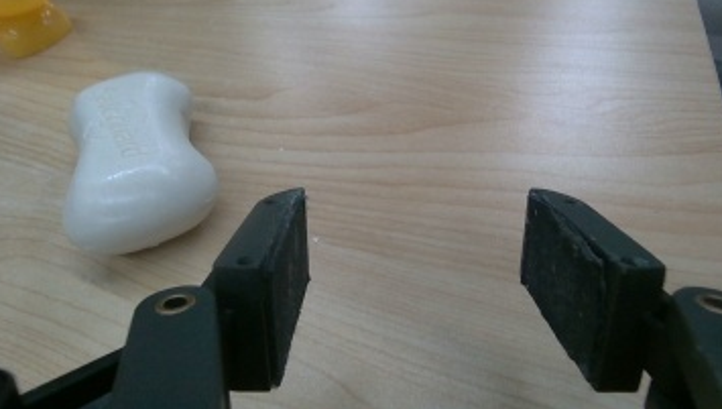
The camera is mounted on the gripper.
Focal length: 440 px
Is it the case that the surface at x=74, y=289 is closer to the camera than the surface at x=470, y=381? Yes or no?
no

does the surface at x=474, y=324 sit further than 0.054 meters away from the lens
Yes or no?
yes

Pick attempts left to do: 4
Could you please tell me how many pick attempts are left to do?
4 pick attempts

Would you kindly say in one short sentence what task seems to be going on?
The robot may be getting ready to pick up an object from the table, though the exact task isn't clear.

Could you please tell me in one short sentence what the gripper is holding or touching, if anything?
The gripper does not appear to be holding or touching anything.

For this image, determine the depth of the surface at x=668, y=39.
roughly 0.22 meters

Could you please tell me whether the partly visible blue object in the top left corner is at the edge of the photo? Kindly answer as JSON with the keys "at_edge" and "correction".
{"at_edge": true, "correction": "The object in the top left corner is yellow, not blue."}

